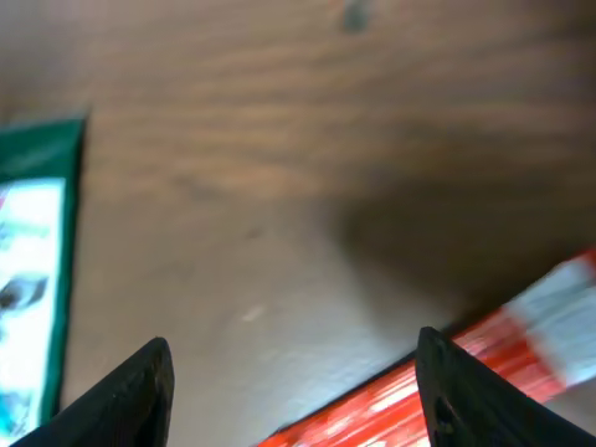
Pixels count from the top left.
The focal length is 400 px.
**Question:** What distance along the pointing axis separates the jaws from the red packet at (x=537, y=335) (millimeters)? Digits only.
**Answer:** 34

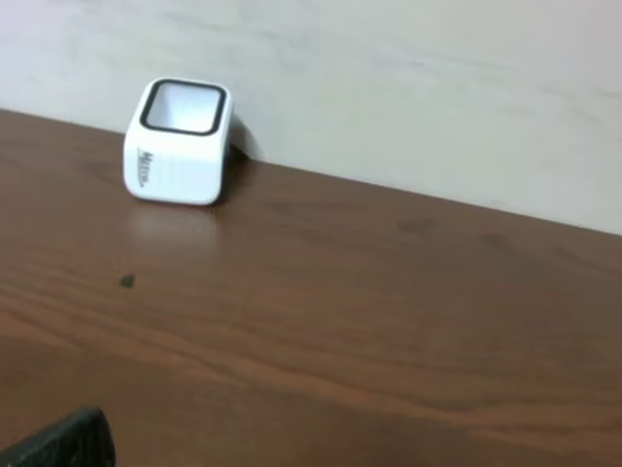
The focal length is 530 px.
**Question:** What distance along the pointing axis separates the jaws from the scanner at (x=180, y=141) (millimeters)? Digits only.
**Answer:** 389

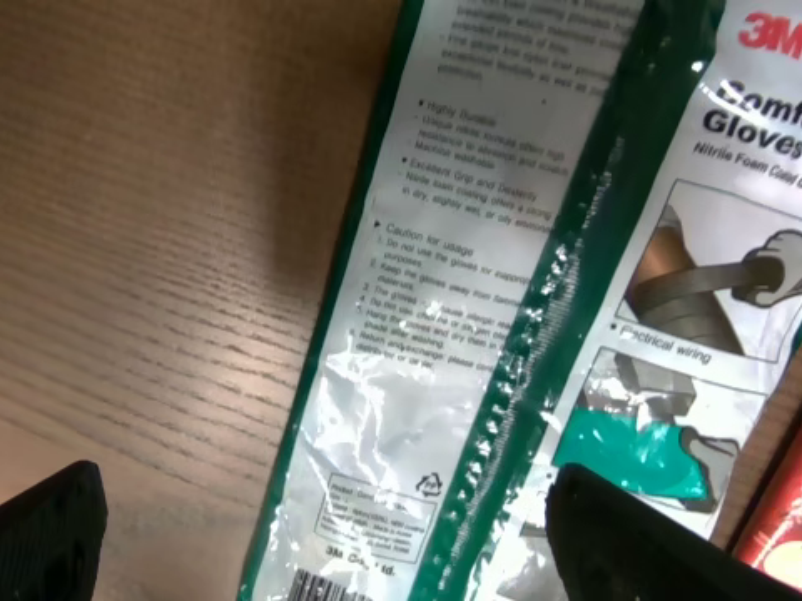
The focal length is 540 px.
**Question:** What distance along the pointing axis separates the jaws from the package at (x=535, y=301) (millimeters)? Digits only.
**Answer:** 66

